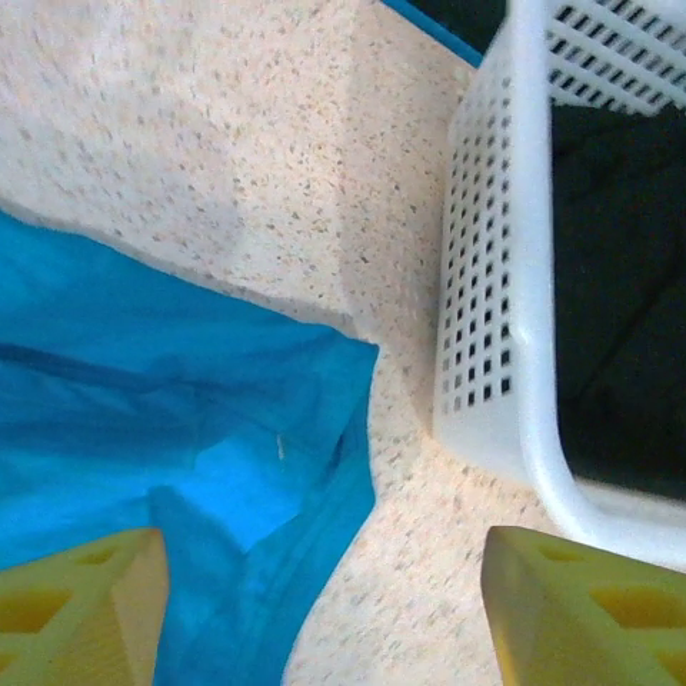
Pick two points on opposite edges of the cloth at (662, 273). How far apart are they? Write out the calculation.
True span: about 20.9 cm
Endpoints: (662, 112), (662, 493)
Apparent span = 493 - 112 = 381 px
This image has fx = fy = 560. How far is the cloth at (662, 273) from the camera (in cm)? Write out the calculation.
Depth = focal length * true span / apparent span = 560 * 20.9 / 381 = 30.7 cm
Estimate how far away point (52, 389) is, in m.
0.203
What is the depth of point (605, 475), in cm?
28.5
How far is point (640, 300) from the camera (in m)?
0.288
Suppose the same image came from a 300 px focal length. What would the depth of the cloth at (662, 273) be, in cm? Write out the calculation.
Depth = focal length * true span / apparent span = 300 * 20.9 / 381 = 16.5 cm
